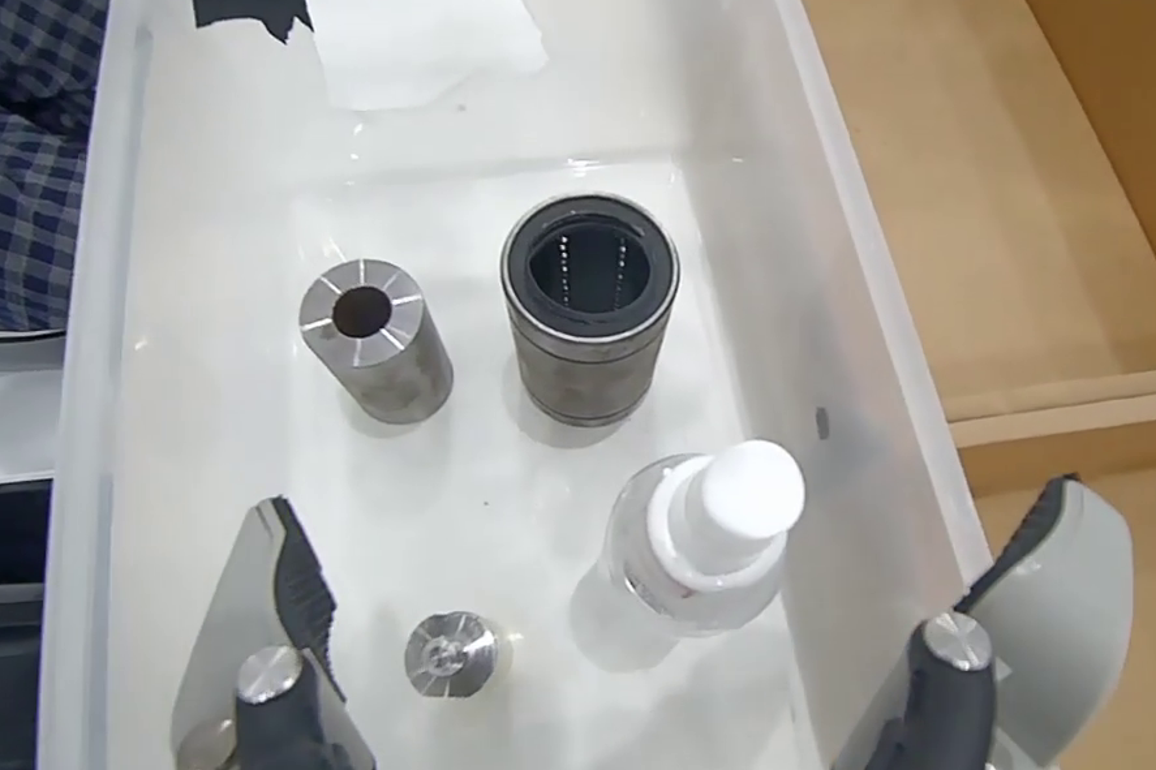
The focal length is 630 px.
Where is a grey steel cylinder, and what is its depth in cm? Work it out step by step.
Location: (375, 342)
Edges: (325, 272), (441, 406)
Apparent size = sqrt((441 - 325)^2 + (406 - 272)^2) = 177 px
True size ≈ 5.8 cm
Distance from the camera = focal length * true size / apparent size = 630 * 5.8 / 177 = 20.6 cm
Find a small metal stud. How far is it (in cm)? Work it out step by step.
Location: (458, 655)
Edges: (455, 697), (459, 611)
Apparent size = sqrt((459 - 455)^2 + (697 - 611)^2) = 86 px
True size ≈ 2.3 cm
Distance from the camera = focal length * true size / apparent size = 630 * 2.3 / 86 = 16.8 cm
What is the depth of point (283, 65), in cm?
20.7
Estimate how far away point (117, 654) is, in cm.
12.3
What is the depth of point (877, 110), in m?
0.292
